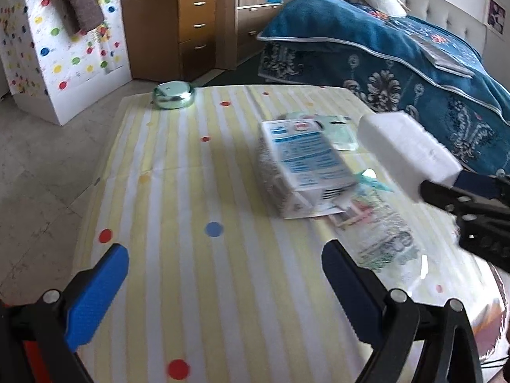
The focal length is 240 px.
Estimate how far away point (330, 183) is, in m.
0.181
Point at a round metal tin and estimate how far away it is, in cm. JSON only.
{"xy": [172, 99], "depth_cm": 33.5}
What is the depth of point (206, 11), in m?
1.192
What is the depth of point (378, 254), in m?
0.176
